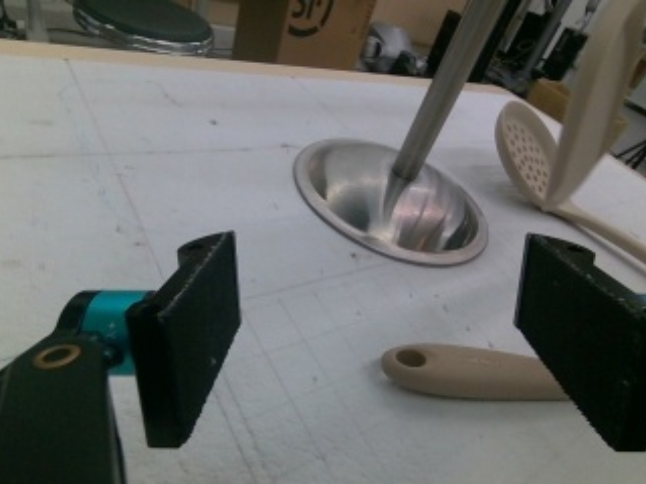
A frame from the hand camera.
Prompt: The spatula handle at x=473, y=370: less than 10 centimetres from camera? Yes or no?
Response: No

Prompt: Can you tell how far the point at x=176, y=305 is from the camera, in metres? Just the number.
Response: 0.071

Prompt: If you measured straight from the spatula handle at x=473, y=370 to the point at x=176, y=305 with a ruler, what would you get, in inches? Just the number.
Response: 6.2

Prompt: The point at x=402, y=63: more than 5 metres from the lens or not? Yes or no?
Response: No

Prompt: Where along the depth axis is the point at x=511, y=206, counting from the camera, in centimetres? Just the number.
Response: 36.9

